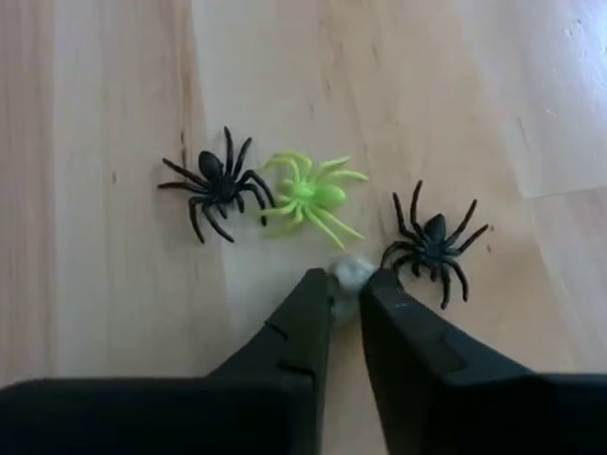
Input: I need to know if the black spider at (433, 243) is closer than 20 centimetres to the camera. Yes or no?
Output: yes
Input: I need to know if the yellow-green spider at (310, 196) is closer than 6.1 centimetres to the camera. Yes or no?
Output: no
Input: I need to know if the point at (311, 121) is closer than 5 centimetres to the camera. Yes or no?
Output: no
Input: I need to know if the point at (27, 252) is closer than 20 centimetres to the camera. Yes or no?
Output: yes
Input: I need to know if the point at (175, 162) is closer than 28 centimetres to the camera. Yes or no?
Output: yes
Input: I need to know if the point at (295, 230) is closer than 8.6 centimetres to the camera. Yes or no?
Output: no
